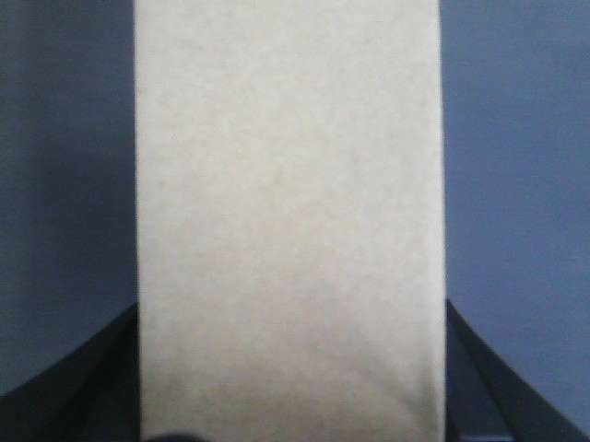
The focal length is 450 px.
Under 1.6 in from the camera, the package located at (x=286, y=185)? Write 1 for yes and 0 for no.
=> 0
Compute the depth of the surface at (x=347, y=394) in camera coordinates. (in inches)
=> Roughly 3 in.
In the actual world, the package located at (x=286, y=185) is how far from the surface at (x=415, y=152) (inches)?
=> Roughly 1 in.
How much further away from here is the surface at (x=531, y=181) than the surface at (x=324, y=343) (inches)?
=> Roughly 9 in.
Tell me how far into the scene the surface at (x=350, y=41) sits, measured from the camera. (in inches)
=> Roughly 3 in.
